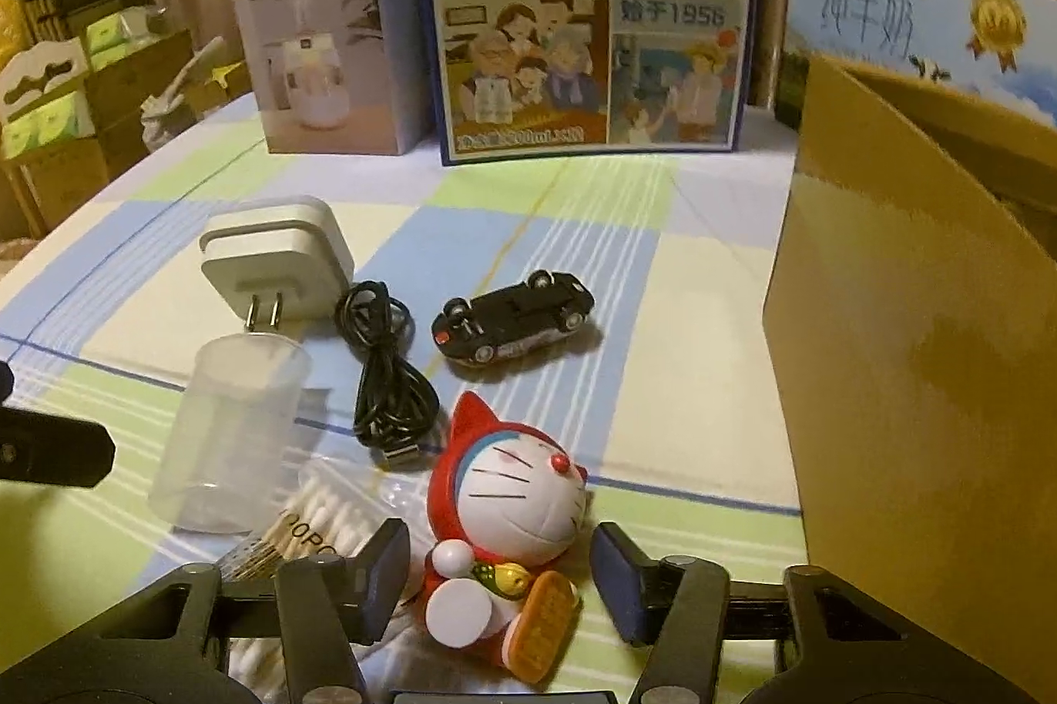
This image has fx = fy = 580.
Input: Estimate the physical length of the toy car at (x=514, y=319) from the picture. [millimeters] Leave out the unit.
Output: 67
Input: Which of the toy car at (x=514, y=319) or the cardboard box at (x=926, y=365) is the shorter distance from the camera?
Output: cardboard box
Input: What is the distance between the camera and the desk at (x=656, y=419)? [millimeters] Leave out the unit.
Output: 212
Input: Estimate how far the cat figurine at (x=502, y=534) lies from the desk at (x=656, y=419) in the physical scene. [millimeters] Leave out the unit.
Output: 94
